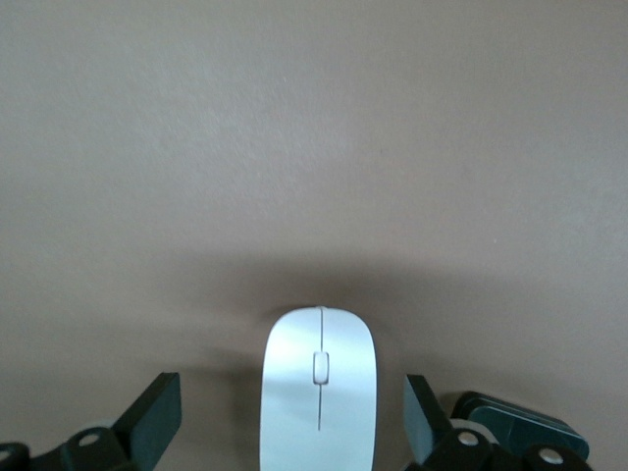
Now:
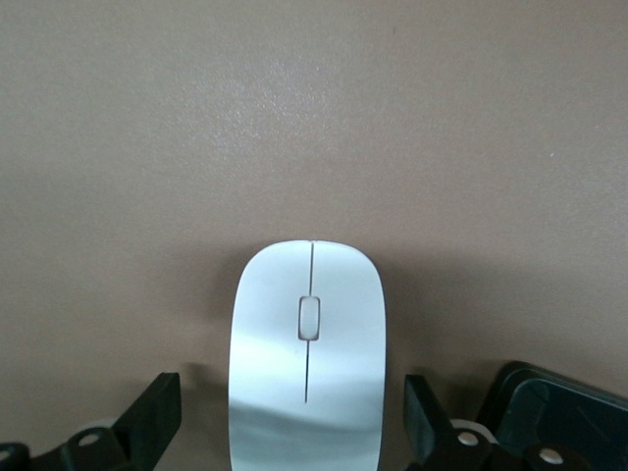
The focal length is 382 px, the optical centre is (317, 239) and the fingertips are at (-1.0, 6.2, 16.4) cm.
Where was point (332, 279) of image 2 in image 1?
[337, 338]
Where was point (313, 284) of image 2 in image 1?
[323, 342]
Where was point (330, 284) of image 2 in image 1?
[336, 342]
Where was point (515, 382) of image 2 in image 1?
[471, 408]
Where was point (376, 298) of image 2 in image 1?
[369, 353]
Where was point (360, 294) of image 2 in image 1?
[358, 350]
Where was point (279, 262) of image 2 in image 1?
[298, 326]
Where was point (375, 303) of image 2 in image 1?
[369, 356]
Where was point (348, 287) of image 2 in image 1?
[349, 344]
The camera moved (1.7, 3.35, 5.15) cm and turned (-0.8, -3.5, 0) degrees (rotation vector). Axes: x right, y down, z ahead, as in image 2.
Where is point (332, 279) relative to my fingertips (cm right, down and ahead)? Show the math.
Same point in image 1: (337, 338)
Lens distortion: small
Without the rotation = (337, 338) rotated by (0.8, 3.5, 0) degrees = (360, 333)
Shift in y = 333 − 279 = 54 px
Pixels from centre = 333 − 239 = 94 px
Depth = (focal length × move down − pixels from centre × move ahead) / shift = (382 × 3.35 − 94 × 5.15) / 54 = (1279.7 − 484.1) / 54 = 795.6 / 54 = 14.7 cm
Right of the camera = (x − centre x) × depth / focal length = (332 − 317) × 14.7 / 382 = 0.6 cm
Down from the camera = (y − centre y) × depth / focal length = (279 − 239) × 14.7 / 382 = 1.5 cm
From the fingertips = (right, down, depth) − fingertips = (0.6, 1.5, 14.7) − (-1.0, 6.2, 16.4) = (1.6, -4.7, -1.7) cm
Between the fingers? no
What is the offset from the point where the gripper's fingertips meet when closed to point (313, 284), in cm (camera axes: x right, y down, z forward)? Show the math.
Same point in image 1: (323, 342)
Lens distortion: small
Without the rotation = (323, 342) rotated by (0.8, 3.5, 0) degrees = (346, 337)
Shift in y = 337 − 284 = 53 px
Pixels from centre = 337 − 239 = 98 px
Depth = (focal length × move down − pixels from centre × move ahead) / shift = (382 × 3.35 − 98 × 5.15) / 53 = (1279.7 − 504.7) / 53 = 775 / 53 = 14.6 cm
Right of the camera = (x − centre x) × depth / focal length = (313 − 317) × 14.6 / 382 = -0.2 cm
Down from the camera = (y − centre y) × depth / focal length = (284 − 239) × 14.6 / 382 = 1.7 cm
From the fingertips = (right, down, depth) − fingertips = (-0.2, 1.7, 14.6) − (-1.0, 6.2, 16.4) = (0.8, -4.5, -1.8) cm
Between the fingers? no
